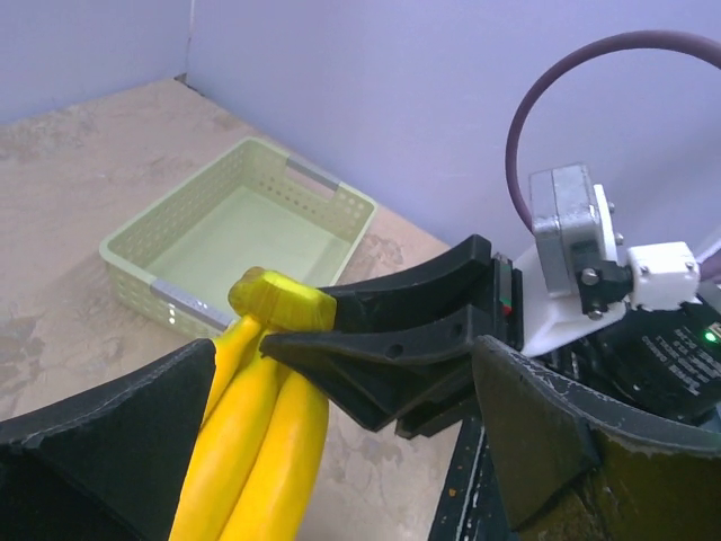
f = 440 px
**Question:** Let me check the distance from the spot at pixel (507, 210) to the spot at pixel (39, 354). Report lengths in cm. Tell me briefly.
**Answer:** Straight line: 65.5 centimetres.

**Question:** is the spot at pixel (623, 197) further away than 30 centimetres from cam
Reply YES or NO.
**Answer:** YES

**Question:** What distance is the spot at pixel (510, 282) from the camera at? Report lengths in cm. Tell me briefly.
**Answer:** It's about 21.1 centimetres away.

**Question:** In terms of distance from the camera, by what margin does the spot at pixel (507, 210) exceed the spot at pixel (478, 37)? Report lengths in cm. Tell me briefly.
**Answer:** 12.2 centimetres more distance.

